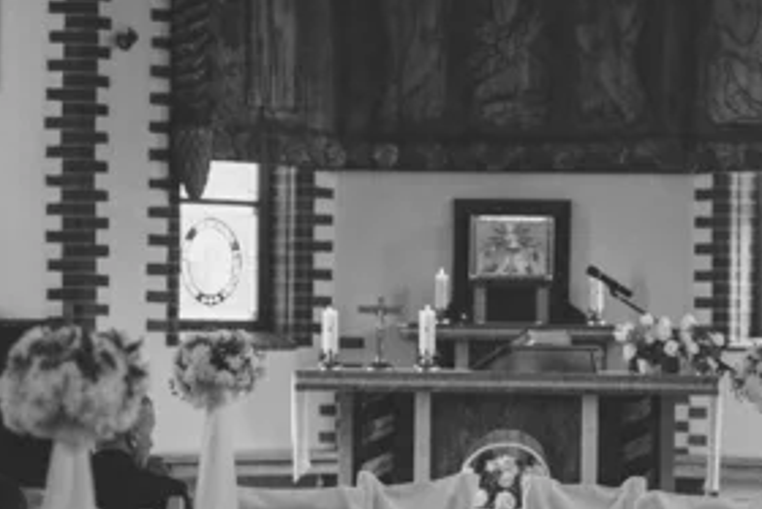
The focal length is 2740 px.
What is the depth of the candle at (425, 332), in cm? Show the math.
Endpoints: (427, 305), (426, 366)
Real size: about 32.0 cm
Size in pixels = sqrt((427 - 426)^2 + (366 - 305)^2) = 61 px
Depth = focal length * real size / size in pixels = 2740 * 32.0 / 61 = 1437.4 cm
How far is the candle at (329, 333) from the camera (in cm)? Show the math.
Endpoints: (329, 306), (329, 360)
Real size: about 28.5 cm
Size in pixels = 360 - 306 = 54 px
Depth = focal length * real size / size in pixels = 2740 * 28.5 / 54 = 1446.1 cm
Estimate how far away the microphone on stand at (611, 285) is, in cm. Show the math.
Endpoints: (586, 268), (644, 309)
Real size: about 39.8 cm
Size in pixels = sqrt((644 - 586)^2 + (309 - 268)^2) = 71 px
Depth = focal length * real size / size in pixels = 2740 * 39.8 / 71 = 1535.9 cm
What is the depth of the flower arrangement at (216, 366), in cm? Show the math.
Endpoints: (171, 371), (262, 371)
Real size: about 28.2 cm
Size in pixels = 262 - 171 = 91 px
Depth = focal length * real size / size in pixels = 2740 * 28.2 / 91 = 849.1 cm
